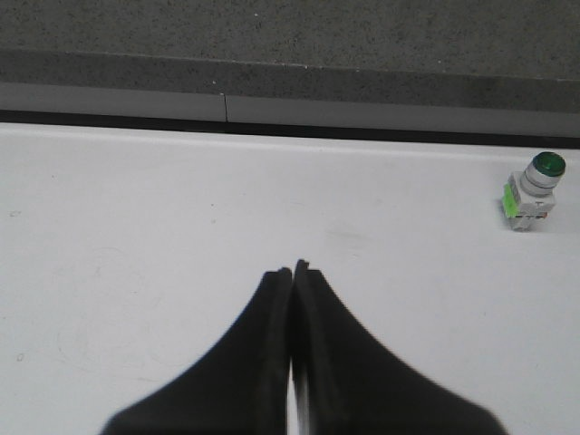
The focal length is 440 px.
Of the pair the spot at [481, 399] and the spot at [285, 170], the one farther out is the spot at [285, 170].
Of the pair the spot at [305, 176] and the spot at [142, 351], the one farther out is the spot at [305, 176].
Measured from the camera, the spot at [32, 102] is 0.468 metres away.
The distance from the camera to the spot at [434, 110] is 0.464 metres.
Measured point to point, the spot at [142, 351] and the spot at [481, 399] are 0.256 metres apart.
Taking depth into account, the spot at [447, 176] and the spot at [285, 170] are 0.170 metres apart.
